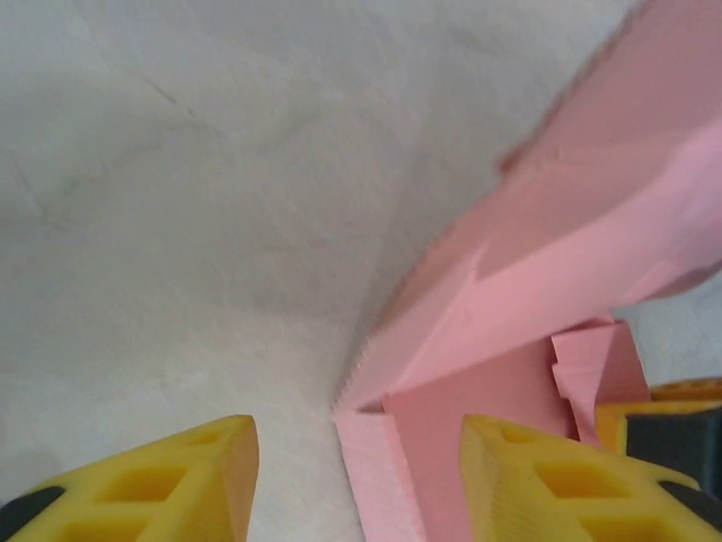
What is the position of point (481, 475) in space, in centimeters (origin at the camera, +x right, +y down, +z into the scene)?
(2.3, 3.7, 8.0)

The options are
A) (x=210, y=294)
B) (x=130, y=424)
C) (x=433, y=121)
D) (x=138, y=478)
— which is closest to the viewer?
(x=138, y=478)

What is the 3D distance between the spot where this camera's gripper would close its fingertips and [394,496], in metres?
0.080

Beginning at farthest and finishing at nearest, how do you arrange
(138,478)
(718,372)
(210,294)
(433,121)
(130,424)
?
(718,372) > (433,121) > (210,294) > (130,424) > (138,478)

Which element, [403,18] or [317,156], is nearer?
[317,156]

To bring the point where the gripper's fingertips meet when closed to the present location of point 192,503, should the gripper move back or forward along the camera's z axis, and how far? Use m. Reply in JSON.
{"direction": "back", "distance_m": 0.033}

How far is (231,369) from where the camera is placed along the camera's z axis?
172mm

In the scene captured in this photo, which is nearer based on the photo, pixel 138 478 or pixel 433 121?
pixel 138 478

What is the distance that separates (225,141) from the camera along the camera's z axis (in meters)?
0.189

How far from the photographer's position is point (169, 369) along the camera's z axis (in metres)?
0.161

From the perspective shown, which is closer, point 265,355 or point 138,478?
point 138,478

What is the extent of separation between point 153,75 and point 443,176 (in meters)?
0.149

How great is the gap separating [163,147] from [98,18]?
0.056 metres

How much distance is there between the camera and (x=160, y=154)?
0.175 metres

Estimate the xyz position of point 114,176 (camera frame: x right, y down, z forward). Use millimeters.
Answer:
(-90, -36, 165)

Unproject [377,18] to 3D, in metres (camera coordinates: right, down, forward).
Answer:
(0.013, -0.141, 0.245)

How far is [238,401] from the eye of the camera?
6.72 inches

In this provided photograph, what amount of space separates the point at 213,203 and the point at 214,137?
0.098 feet

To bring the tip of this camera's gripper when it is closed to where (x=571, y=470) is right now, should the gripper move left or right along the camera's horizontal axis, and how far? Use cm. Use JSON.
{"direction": "right", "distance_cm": 3.4}

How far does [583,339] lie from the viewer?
9.37 inches

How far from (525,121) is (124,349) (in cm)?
26.7

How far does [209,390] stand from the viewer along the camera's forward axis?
0.167 m

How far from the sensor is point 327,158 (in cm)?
21.1

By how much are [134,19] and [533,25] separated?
0.268m

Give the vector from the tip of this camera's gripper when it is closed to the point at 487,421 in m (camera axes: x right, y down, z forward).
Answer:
(0.025, -0.006, -0.008)

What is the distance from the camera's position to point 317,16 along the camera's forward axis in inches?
8.87

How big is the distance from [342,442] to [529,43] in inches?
11.55
